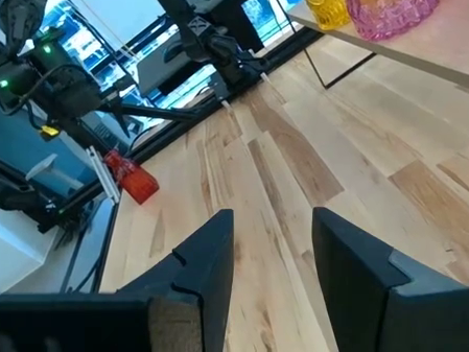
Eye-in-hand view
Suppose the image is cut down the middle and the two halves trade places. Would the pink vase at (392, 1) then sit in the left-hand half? yes
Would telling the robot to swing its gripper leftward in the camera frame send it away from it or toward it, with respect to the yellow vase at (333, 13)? away from it
